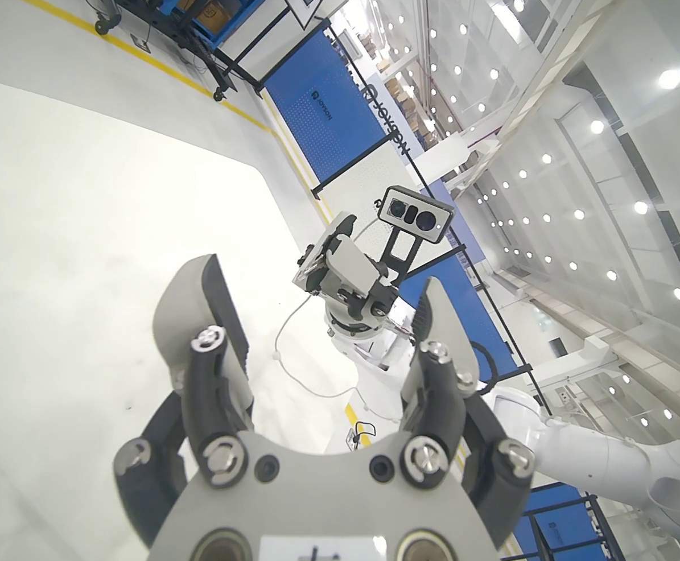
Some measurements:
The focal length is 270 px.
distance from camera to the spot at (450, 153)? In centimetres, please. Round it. about 481 centimetres
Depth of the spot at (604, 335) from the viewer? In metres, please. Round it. about 4.77 metres
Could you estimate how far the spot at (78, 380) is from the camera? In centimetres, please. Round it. about 21 centimetres
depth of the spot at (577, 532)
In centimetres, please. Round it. about 241 centimetres
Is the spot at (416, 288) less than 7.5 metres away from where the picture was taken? yes
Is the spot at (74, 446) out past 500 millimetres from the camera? no
